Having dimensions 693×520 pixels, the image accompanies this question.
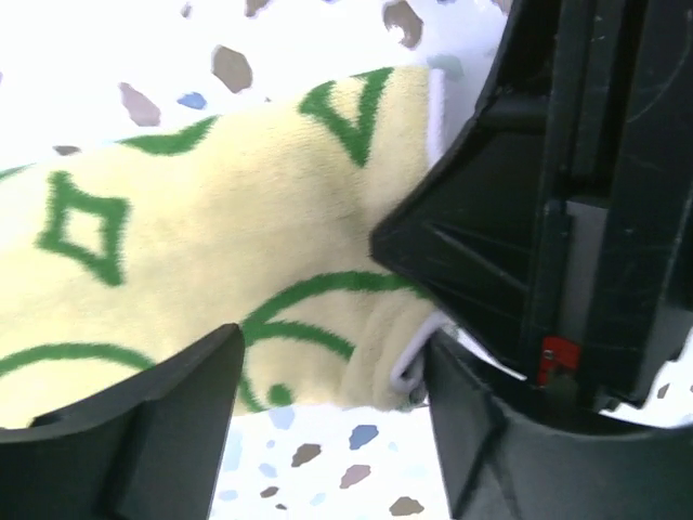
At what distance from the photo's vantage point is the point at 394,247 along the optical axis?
150mm

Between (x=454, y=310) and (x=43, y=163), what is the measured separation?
162mm

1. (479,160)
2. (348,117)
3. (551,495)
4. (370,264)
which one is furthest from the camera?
(370,264)

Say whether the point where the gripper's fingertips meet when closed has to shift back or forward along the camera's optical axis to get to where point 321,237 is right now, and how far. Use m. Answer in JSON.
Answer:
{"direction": "forward", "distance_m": 0.020}

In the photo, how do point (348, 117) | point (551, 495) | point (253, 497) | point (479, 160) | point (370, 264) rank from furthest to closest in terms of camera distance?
point (253, 497)
point (370, 264)
point (348, 117)
point (479, 160)
point (551, 495)

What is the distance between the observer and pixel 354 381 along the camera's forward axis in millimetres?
183

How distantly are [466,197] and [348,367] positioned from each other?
9.9 centimetres

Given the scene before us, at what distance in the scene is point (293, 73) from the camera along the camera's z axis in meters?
0.172

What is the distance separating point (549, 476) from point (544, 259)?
0.037 meters

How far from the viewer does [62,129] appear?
0.171m

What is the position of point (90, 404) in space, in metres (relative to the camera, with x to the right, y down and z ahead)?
(-0.051, 0.027, 0.080)

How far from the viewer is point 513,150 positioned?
97 millimetres

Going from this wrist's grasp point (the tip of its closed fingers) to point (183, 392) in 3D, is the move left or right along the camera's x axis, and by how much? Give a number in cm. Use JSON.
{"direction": "left", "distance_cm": 3.4}

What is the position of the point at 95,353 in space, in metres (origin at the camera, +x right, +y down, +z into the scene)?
(-0.112, 0.039, 0.182)

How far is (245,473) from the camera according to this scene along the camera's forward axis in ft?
0.742

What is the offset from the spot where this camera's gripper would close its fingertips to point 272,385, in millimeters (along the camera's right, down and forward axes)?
(-28, 30, 40)

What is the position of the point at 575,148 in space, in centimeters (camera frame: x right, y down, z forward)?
(3.8, -1.9, 7.1)

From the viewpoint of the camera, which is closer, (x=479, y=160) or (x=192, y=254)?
(x=479, y=160)

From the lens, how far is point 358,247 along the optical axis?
0.556ft

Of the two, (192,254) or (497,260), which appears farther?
(192,254)

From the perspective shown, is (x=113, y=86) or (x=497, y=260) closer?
(x=497, y=260)

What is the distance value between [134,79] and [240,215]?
71mm

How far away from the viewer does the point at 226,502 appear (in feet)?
0.756

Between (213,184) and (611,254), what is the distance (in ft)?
0.439

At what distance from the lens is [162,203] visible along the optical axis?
15.9cm

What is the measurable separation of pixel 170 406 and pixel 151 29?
14.6cm

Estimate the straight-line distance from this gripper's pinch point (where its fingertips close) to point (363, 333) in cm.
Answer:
3.4
